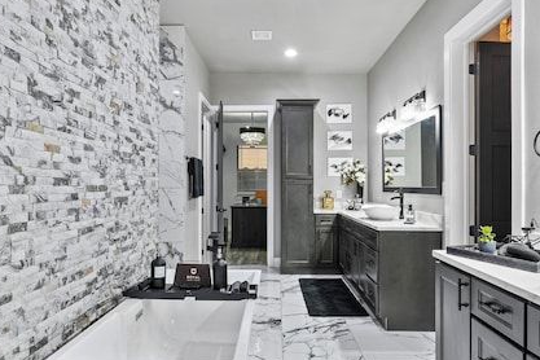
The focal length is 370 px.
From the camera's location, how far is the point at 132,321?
2114 millimetres

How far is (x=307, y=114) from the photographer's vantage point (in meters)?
5.40

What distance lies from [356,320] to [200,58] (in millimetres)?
3789

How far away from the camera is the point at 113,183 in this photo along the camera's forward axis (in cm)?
220

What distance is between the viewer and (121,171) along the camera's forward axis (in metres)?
2.30

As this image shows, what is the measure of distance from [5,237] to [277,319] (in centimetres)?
271

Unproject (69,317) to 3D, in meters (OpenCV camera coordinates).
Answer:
(-0.93, 0.64, 1.72)

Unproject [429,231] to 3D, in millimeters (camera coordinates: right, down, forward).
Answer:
(1389, 449, 3247)

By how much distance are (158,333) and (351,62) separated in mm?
4443

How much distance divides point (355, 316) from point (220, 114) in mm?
2398

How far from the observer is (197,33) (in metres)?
4.35

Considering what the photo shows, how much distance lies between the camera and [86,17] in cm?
192

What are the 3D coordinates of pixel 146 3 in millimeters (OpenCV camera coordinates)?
(-931, -1336, 2864)

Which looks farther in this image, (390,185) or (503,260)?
(390,185)

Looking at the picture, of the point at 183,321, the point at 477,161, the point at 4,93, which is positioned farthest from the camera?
the point at 477,161

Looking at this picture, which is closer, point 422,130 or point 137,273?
point 137,273

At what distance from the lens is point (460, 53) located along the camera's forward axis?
307 cm

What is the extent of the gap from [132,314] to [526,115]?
254 centimetres

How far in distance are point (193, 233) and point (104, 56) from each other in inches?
110

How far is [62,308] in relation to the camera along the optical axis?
1.67 m

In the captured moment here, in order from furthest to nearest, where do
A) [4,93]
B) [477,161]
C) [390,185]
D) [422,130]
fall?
[390,185] > [422,130] > [477,161] > [4,93]

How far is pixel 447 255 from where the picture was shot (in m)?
2.03
